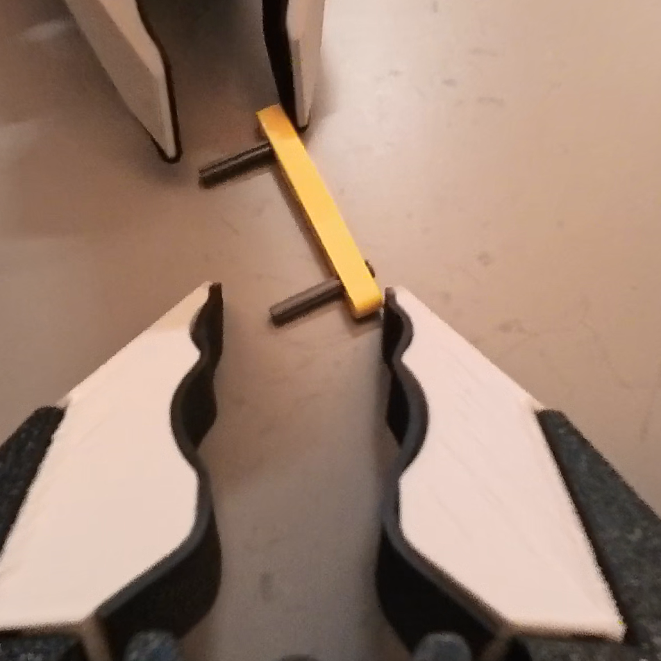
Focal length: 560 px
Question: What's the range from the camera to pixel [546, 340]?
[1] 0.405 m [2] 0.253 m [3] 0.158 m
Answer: [3] 0.158 m

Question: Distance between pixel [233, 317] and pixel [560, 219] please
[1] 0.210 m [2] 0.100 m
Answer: [2] 0.100 m

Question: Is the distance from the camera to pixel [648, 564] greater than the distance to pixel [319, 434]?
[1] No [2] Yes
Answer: [1] No

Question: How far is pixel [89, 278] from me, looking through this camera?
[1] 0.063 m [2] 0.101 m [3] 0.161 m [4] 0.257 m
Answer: [3] 0.161 m

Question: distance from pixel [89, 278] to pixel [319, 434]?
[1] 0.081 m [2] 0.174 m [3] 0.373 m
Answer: [1] 0.081 m

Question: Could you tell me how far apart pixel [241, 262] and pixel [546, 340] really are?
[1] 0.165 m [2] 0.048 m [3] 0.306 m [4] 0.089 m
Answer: [4] 0.089 m

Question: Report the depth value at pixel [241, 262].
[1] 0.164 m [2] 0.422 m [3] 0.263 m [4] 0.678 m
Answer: [1] 0.164 m

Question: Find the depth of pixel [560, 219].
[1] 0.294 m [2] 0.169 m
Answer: [2] 0.169 m

